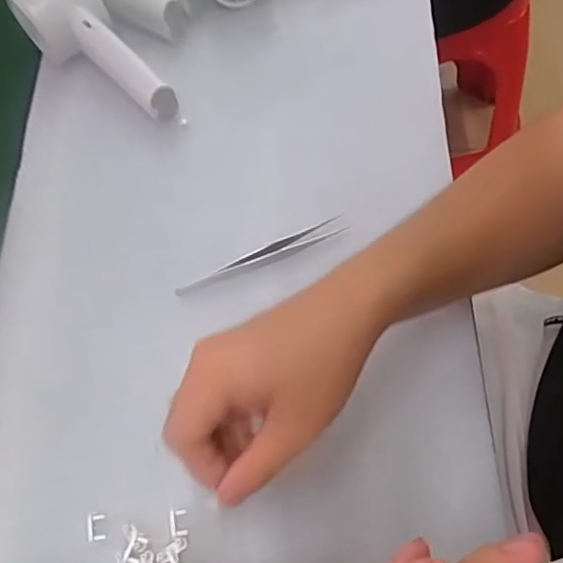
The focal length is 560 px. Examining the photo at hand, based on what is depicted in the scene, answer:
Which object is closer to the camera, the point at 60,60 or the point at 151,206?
the point at 151,206

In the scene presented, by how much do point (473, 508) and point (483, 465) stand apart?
2.7 cm

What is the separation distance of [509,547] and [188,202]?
0.355m

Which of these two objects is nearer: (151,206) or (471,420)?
(471,420)

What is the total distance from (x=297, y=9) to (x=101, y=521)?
44.0cm

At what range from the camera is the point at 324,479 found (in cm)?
32.4

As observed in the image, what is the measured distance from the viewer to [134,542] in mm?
314

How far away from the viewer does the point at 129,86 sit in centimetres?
48.5

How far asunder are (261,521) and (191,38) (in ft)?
1.294

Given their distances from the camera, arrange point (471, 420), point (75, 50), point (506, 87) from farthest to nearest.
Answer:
point (506, 87) > point (75, 50) > point (471, 420)

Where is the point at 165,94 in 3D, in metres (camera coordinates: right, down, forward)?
(-0.082, -0.131, 0.464)

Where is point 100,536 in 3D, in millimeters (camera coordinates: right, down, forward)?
(-106, 154, 322)

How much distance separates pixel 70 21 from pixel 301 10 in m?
0.185

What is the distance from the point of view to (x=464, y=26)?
90.9cm

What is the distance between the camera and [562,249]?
13.88 inches

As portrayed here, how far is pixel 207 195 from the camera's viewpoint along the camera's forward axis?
1.566 feet

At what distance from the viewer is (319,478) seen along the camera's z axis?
1.065ft

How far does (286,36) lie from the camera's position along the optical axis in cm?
51.7

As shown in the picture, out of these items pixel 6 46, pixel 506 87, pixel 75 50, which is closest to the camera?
pixel 75 50

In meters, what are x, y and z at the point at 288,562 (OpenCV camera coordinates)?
(0.004, 0.165, 0.301)

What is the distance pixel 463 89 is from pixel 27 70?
97.2cm

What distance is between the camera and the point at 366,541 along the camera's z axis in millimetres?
305

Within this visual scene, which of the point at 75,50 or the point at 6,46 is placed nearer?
the point at 75,50
